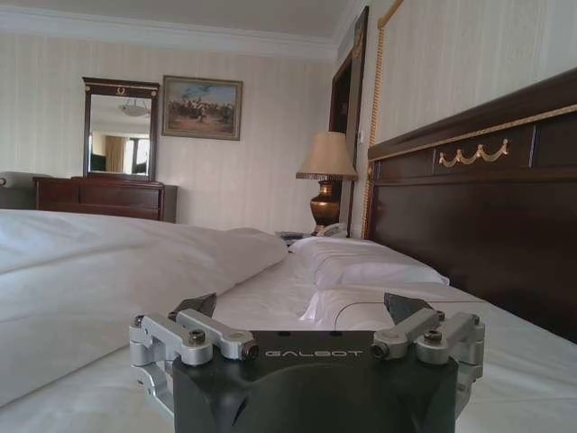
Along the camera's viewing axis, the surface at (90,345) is 0.61 m out.
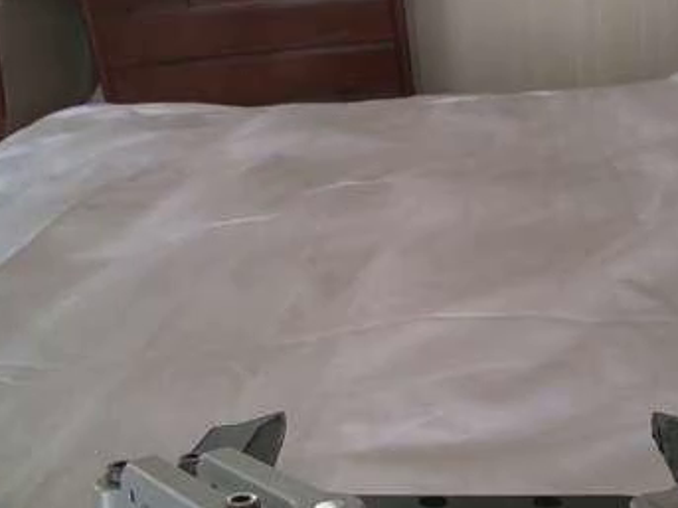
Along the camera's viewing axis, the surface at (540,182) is 0.85 m out.
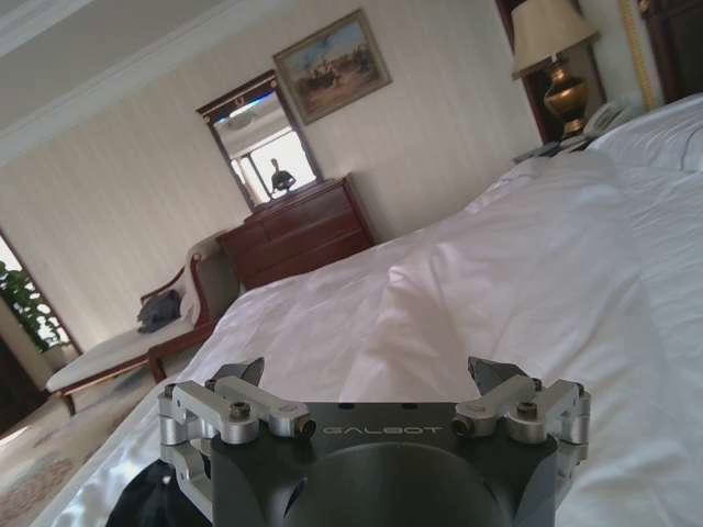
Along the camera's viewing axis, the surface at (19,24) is 2.63 m out.
